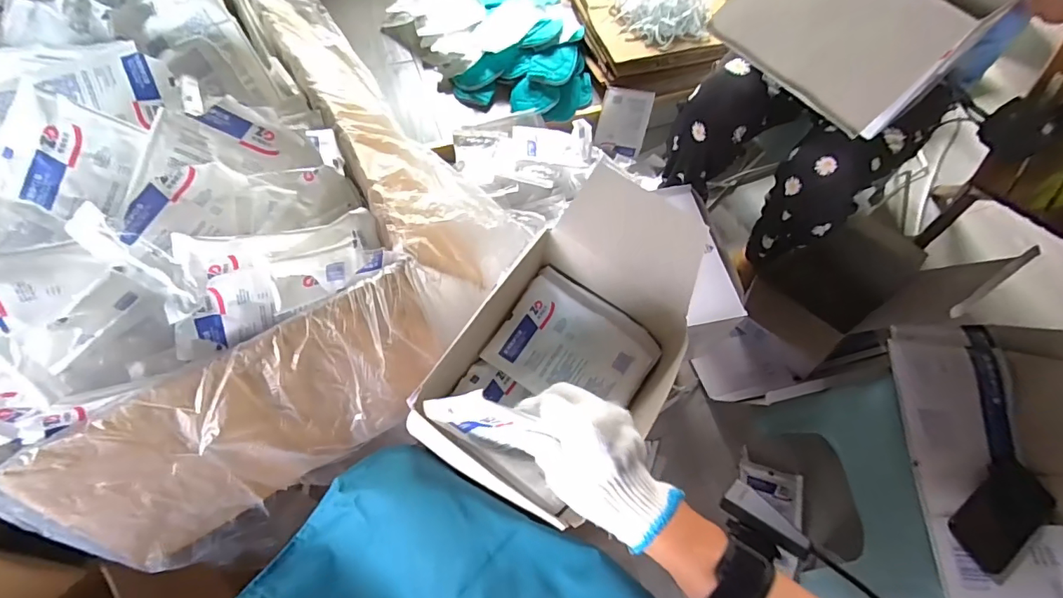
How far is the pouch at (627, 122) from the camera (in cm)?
126.6
